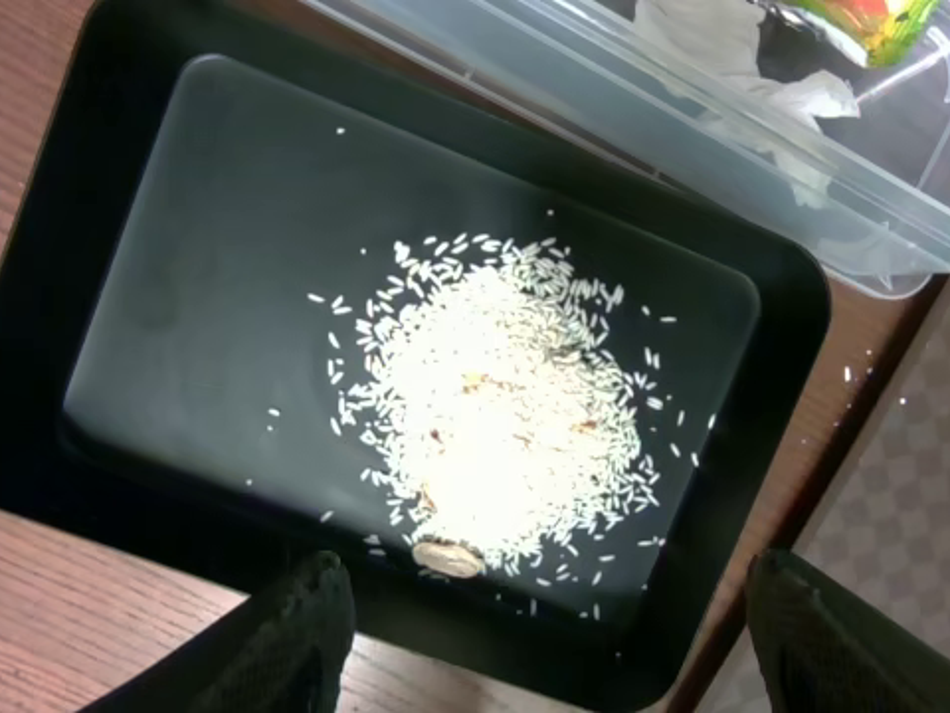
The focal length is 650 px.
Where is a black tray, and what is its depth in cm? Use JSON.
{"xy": [198, 171], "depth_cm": 24.8}
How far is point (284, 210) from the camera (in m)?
0.251
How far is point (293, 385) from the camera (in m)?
0.257
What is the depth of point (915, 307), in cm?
27.4
